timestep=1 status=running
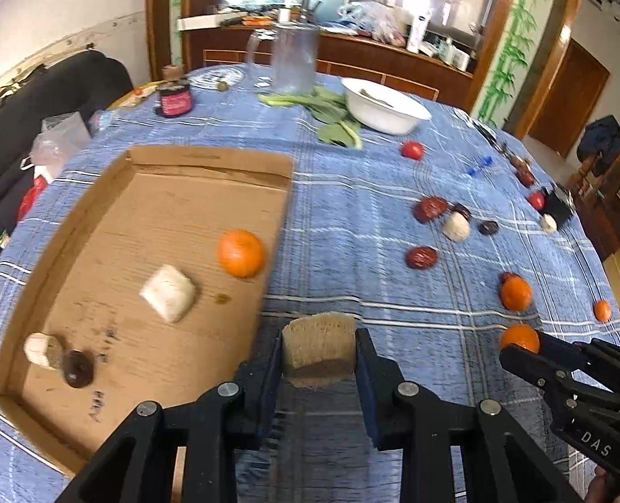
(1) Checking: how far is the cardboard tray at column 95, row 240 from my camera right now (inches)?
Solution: about 8.5 inches
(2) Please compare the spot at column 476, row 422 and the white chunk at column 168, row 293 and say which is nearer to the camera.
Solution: the spot at column 476, row 422
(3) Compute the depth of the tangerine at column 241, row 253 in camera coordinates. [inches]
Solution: about 7.6 inches
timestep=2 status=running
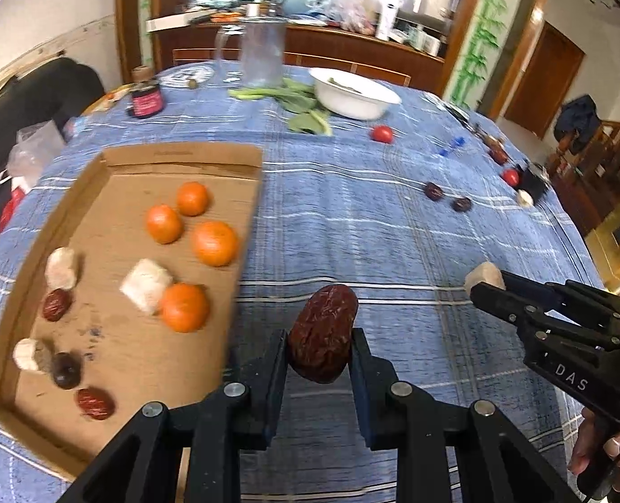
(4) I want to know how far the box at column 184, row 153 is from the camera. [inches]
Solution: about 10.1 inches
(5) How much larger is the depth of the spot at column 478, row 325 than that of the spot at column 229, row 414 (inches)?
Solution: about 5.6 inches
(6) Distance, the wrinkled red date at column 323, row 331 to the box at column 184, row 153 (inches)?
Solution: about 9.7 inches
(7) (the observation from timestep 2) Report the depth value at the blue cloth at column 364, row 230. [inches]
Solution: about 10.1 inches
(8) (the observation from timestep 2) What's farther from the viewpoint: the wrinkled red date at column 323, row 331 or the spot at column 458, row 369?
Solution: the spot at column 458, row 369
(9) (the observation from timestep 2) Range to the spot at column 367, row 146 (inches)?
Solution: about 13.4 inches
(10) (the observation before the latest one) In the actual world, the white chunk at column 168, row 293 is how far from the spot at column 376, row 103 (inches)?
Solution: about 13.6 inches
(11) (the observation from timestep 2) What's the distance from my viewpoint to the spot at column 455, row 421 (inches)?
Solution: about 2.4 inches
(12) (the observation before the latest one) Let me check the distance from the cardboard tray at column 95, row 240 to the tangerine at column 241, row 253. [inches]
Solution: about 6.6 inches
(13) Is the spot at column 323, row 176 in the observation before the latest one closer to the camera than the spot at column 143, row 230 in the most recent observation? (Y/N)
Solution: N
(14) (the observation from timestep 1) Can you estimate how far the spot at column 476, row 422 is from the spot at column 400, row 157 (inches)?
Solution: about 14.4 inches
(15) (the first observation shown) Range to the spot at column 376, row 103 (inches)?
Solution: about 13.3 inches
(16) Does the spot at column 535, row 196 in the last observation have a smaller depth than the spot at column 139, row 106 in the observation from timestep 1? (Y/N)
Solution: Y
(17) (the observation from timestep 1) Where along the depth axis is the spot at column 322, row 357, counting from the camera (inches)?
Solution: about 4.2 inches
